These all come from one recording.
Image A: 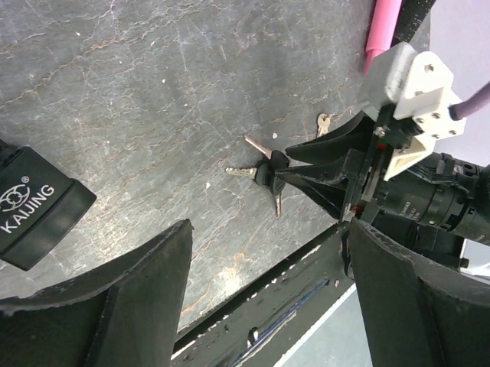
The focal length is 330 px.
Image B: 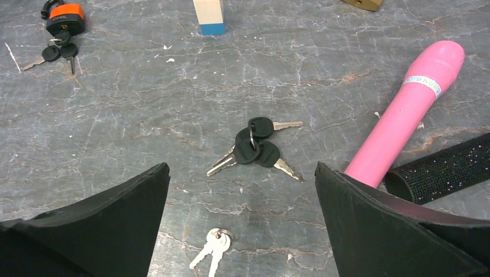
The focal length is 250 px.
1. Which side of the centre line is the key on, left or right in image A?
right
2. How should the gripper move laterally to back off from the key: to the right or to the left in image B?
right
